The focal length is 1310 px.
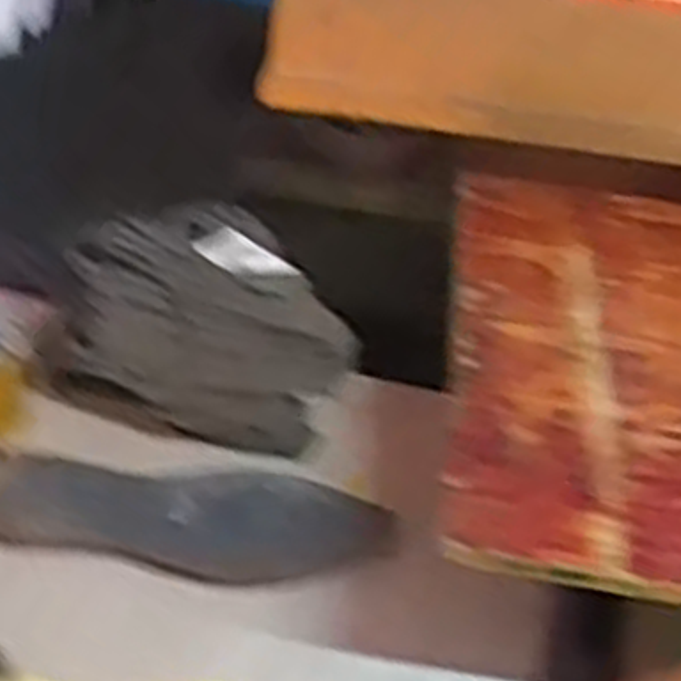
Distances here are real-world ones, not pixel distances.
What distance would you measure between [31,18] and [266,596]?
0.546m

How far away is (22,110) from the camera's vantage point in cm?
198.8

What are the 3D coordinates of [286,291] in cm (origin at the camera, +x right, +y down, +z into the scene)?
(-4.5, -4.0, 107.7)

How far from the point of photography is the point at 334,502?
1081 mm

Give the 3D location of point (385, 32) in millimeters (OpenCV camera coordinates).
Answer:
(42, -284, 1194)

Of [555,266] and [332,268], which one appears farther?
[332,268]

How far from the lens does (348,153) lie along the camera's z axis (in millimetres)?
1307

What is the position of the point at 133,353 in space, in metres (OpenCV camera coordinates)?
(-0.178, 0.011, 1.122)

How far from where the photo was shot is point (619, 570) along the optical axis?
0.902m

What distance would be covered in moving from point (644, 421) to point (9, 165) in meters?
1.325

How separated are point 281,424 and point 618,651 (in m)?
0.328

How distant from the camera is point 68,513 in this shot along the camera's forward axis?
1030 mm

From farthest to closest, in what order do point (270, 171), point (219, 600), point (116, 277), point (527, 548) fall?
point (270, 171)
point (116, 277)
point (219, 600)
point (527, 548)

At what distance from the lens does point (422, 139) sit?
49.95 inches

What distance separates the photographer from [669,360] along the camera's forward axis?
1.079m

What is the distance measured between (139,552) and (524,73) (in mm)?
552

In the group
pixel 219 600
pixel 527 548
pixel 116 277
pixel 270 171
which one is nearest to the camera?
pixel 527 548

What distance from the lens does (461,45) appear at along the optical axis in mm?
1197

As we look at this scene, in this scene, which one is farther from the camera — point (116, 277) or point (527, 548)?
point (116, 277)

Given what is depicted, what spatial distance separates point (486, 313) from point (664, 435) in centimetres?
18.4

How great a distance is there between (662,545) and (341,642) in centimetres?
24.9

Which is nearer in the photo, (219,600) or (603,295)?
(219,600)

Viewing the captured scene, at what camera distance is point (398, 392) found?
123.5cm
